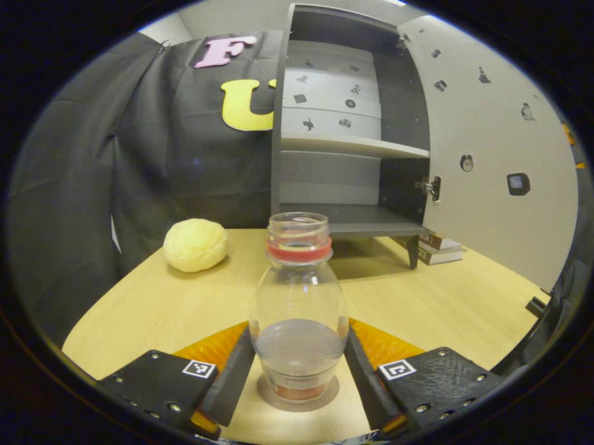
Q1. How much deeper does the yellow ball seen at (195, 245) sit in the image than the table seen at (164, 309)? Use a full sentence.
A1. Subtracting the depth of the table seen at (164, 309) from that of the yellow ball seen at (195, 245) gives 12.0 cm.

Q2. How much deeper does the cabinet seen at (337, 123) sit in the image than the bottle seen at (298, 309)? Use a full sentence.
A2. Subtracting the depth of the bottle seen at (298, 309) from that of the cabinet seen at (337, 123) gives 51.8 cm.

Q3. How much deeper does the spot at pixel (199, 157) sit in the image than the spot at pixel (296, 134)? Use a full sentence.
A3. Subtracting the depth of the spot at pixel (296, 134) from that of the spot at pixel (199, 157) gives 34.1 cm.

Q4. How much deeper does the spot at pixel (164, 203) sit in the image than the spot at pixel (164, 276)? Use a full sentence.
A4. Subtracting the depth of the spot at pixel (164, 276) from that of the spot at pixel (164, 203) gives 31.2 cm.

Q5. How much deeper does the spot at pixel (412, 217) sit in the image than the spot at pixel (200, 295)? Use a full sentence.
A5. Subtracting the depth of the spot at pixel (200, 295) from that of the spot at pixel (412, 217) gives 13.9 cm.

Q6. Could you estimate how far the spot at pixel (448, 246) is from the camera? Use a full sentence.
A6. The spot at pixel (448, 246) appears at a camera distance of 48.9 cm.

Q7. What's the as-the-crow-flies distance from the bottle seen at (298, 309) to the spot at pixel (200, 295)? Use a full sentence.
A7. The bottle seen at (298, 309) and the spot at pixel (200, 295) sit about 33.4 cm from each other.

